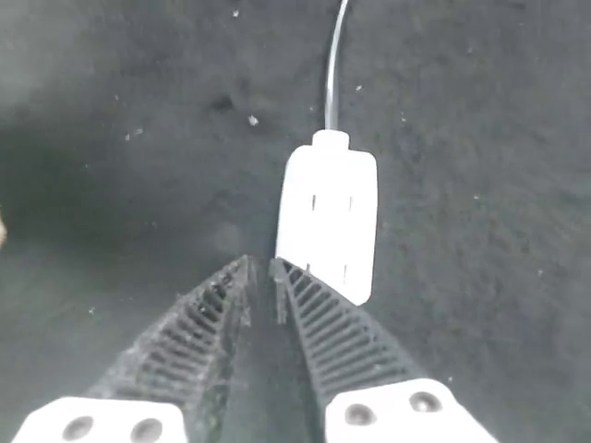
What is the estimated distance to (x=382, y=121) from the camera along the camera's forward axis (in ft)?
0.51

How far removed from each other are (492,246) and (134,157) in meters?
0.13

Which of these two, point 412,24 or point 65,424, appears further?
point 412,24

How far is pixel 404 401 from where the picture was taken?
7.6 centimetres

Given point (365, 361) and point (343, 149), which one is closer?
point (365, 361)

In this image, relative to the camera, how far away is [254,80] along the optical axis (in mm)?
152

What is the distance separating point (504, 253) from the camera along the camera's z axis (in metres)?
0.16

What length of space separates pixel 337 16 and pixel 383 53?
0.071 ft

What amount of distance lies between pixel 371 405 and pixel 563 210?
126 mm

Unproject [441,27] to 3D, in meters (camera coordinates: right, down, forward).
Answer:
(0.056, -0.070, 0.157)

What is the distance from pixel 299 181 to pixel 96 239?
0.07 meters

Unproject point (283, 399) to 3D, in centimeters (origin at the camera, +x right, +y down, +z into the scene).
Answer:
(-0.3, 6.5, 14.8)

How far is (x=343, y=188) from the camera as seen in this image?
0.15 meters

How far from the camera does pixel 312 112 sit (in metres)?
0.15

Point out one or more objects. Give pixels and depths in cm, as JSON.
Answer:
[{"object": "outlet block", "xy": [328, 222], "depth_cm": 14.5}]

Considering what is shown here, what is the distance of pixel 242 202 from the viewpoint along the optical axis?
0.15 metres

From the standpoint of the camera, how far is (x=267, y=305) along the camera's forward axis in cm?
14.5
